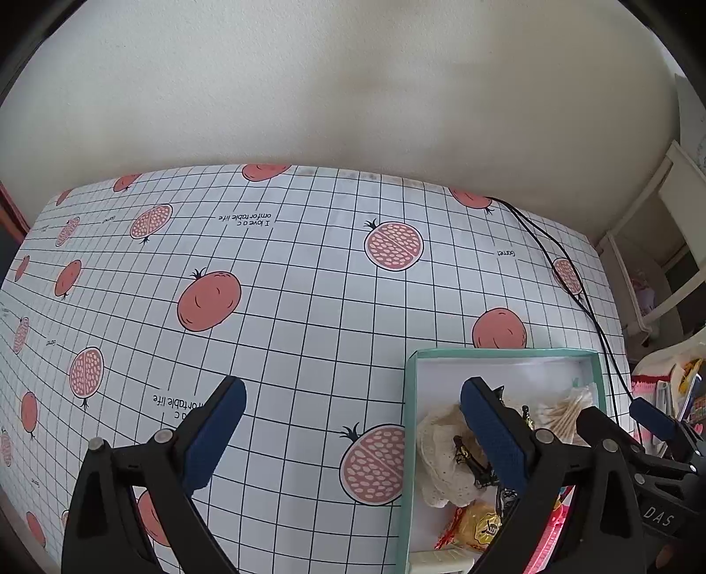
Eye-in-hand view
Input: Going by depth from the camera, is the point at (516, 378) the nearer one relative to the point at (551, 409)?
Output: nope
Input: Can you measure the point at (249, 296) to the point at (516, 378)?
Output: 0.268 m
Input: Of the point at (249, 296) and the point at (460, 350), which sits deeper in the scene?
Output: the point at (249, 296)
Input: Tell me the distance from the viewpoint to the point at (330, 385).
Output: 0.215 m
